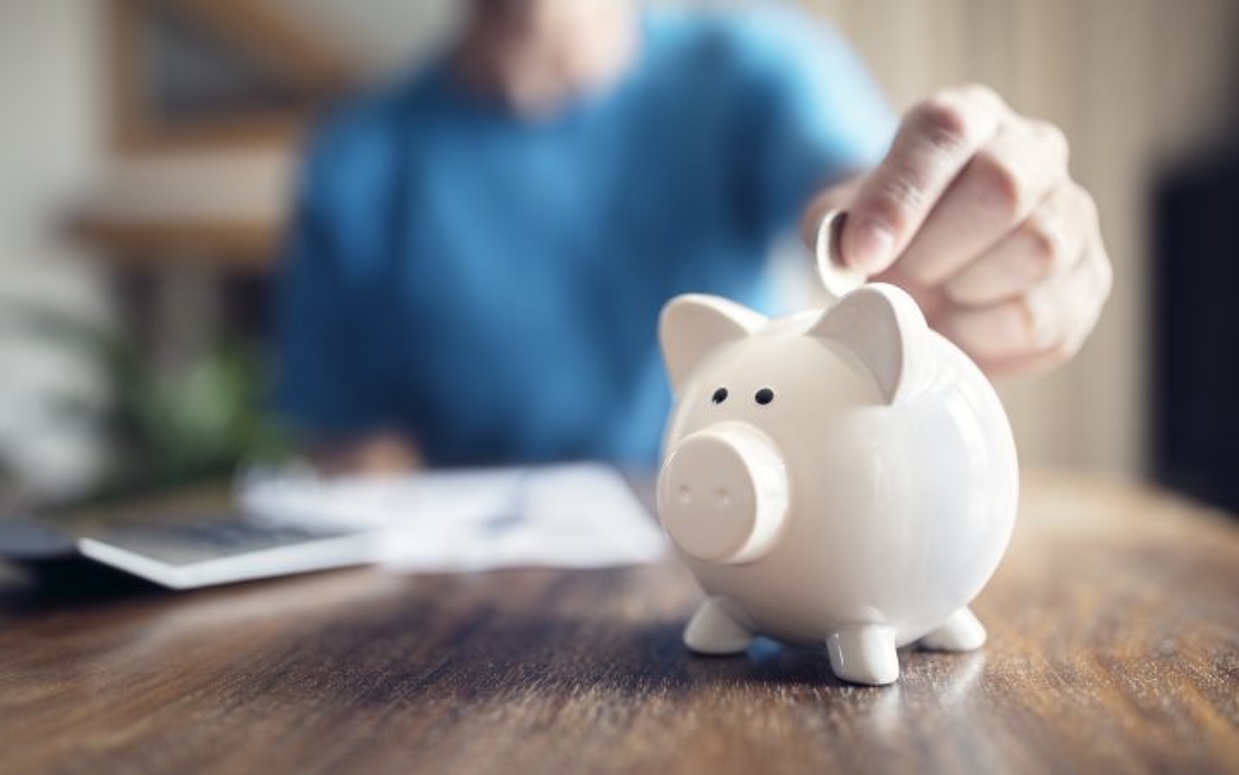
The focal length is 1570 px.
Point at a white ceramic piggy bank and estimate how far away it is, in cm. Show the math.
Location: (833, 479)
Opposite edges: (713, 297), (936, 648)
Size in pixels = sqrt((936 - 713)^2 + (648 - 297)^2) = 416 px
Actual size: about 12.9 cm
Distance from the camera = focal length * actual size / size in pixels = 1570 * 12.9 / 416 = 48.7 cm
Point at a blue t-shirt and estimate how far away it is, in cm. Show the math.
Location: (553, 238)
Opposite edges: (279, 383), (868, 78)
Size in pixels = sqrt((868 - 279)^2 + (383 - 78)^2) = 663 px
Actual size: about 48.4 cm
Distance from the camera = focal length * actual size / size in pixels = 1570 * 48.4 / 663 = 114.6 cm
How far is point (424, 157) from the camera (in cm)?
115.8
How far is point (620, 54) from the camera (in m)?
1.163
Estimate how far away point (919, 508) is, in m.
0.482
